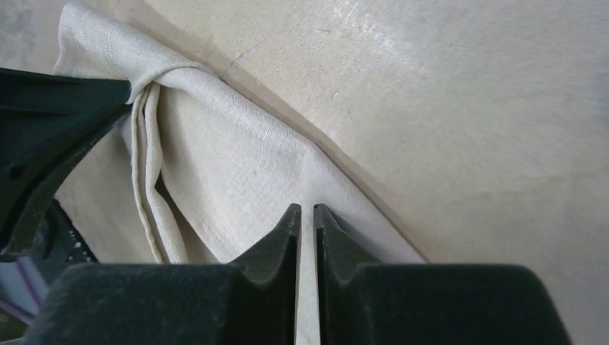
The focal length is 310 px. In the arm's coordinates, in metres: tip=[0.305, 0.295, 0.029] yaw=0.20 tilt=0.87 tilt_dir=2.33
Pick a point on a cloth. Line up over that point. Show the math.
Cloth: pixel (235, 163)
Where the gripper would land: (324, 201)
Error right in the picture ≈ -0.055 m
Error up in the picture ≈ 0.017 m
Picture right, in the arm's axes = (cos(yaw), sin(yaw)) = (cos(0.20), sin(0.20)) = (0.980, 0.199)
Picture up, in the arm's axes = (-sin(yaw), cos(yaw)) = (-0.199, 0.980)
Move = error right × picture right + error up × picture up = -0.055 × (0.980, 0.199) + 0.017 × (-0.199, 0.980) = (-0.057, 0.006) m
New position = tip + move = (0.305, 0.295) + (-0.057, 0.006) = (0.248, 0.301) m
Distance to move = √((-0.057)² + 0.006²) = 0.057 m
Lined up before the move (within 0.02 m)? 0.057 ≥ 0.02, so no
